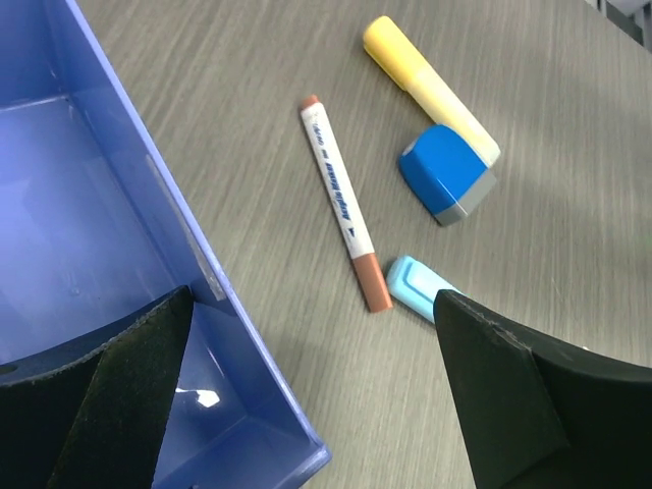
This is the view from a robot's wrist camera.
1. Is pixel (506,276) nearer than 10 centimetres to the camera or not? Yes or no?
No
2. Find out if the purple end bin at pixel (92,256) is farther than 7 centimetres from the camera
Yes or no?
Yes
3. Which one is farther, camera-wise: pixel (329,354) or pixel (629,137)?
pixel (629,137)
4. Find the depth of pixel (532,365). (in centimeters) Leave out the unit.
8.4
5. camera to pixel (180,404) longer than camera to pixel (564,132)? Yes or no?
No
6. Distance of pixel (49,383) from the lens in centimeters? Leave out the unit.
7.0
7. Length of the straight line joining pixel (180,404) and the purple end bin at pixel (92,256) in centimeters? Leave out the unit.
6.9
